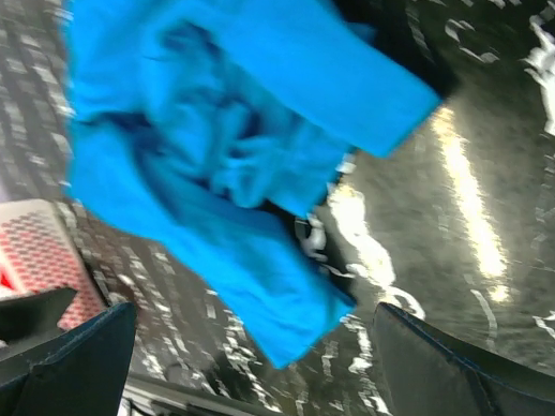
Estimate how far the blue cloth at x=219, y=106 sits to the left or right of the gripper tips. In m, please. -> 0.023 meters left.
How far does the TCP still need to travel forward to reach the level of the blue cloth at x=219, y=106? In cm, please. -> ~16.7 centimeters.
